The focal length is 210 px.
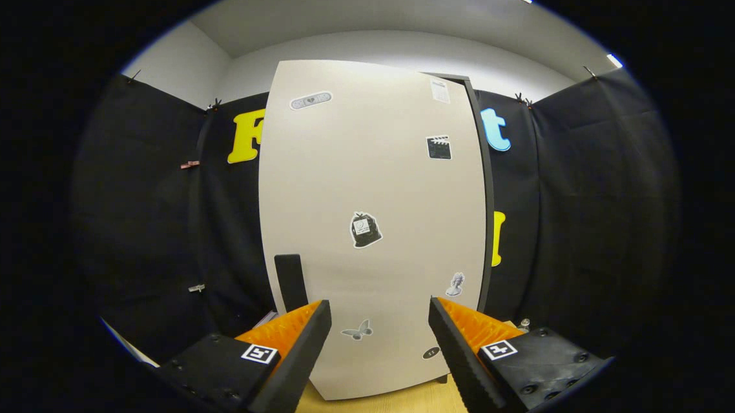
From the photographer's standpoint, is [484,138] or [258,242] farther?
[258,242]

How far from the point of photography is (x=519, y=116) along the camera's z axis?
91.3cm

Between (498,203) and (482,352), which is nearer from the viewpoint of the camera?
(482,352)

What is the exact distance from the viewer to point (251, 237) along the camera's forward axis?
0.871 meters

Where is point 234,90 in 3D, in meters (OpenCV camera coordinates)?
(-0.818, -0.818, 0.903)

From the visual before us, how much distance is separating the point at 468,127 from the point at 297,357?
43.5 centimetres

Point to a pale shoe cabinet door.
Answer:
(373,188)

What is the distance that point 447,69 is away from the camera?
94.1 cm

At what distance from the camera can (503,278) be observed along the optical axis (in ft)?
2.900

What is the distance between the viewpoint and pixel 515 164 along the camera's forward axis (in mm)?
902

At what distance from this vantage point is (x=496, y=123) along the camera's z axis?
0.901 meters

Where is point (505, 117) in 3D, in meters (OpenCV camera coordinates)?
(0.768, -0.598, 0.912)

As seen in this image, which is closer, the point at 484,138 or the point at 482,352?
the point at 482,352

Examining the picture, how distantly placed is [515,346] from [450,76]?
1.690ft

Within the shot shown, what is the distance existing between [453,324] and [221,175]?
1126 mm

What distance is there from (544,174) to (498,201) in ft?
1.263

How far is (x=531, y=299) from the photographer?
81.6 centimetres

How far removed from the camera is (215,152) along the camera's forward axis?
0.866 m
